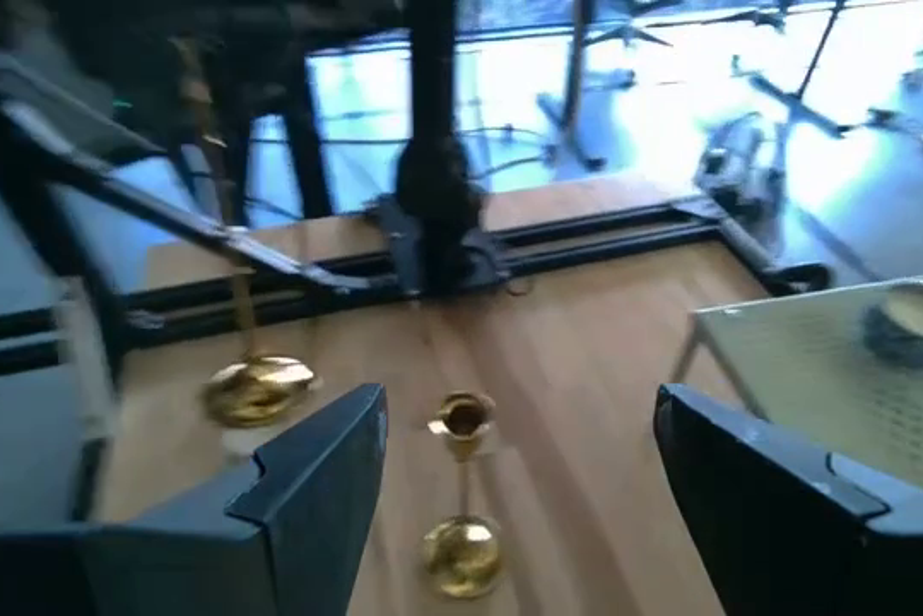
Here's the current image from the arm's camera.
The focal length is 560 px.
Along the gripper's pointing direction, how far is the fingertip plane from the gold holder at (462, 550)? That'd be 24 cm.
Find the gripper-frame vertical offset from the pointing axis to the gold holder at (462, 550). Moving 27 cm down aligns it.
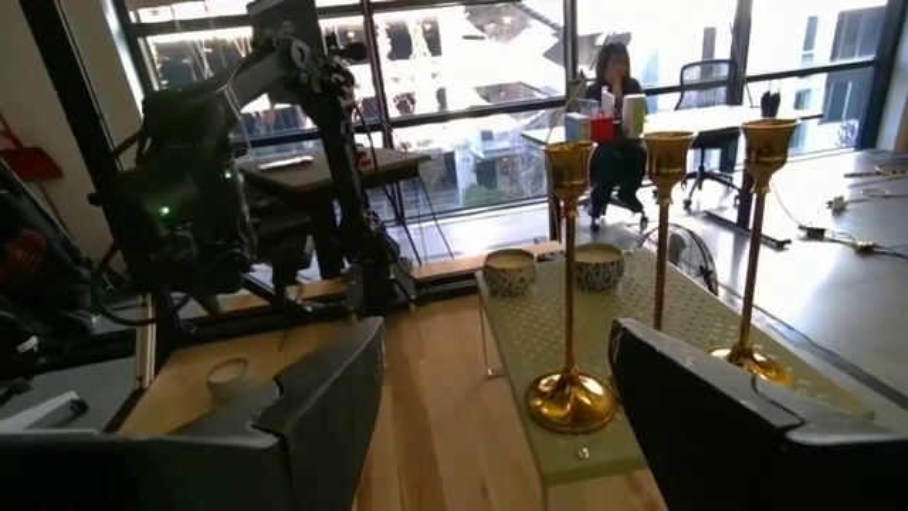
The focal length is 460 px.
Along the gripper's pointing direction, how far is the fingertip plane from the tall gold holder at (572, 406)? That'd be 17 cm.
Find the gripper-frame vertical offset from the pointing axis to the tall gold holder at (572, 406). Moving 16 cm down aligns it.
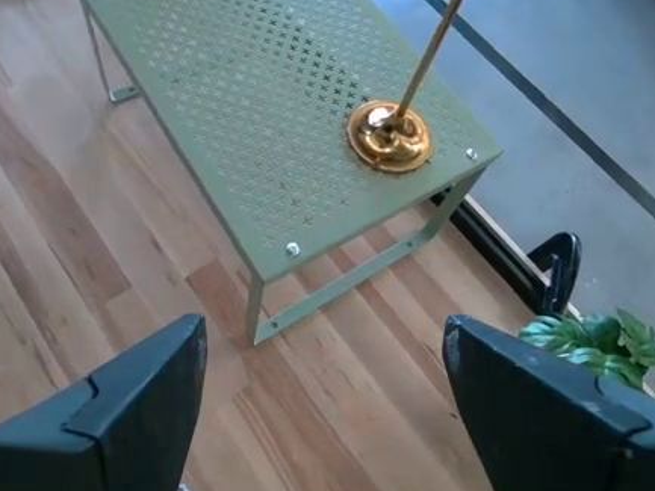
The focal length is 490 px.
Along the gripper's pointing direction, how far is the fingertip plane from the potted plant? That'd be 23 cm.
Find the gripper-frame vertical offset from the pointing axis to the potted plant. Moving 15 cm down aligns it.
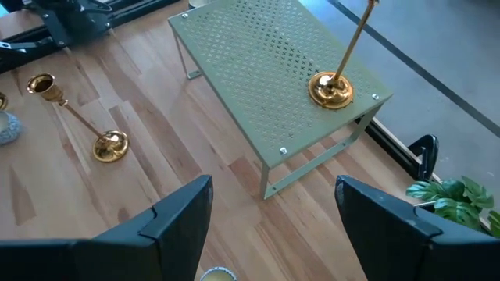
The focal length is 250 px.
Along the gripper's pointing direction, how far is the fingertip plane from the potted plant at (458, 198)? That'd be 21 cm.
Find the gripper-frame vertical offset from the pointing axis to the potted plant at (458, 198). Moving 14 cm down aligns it.
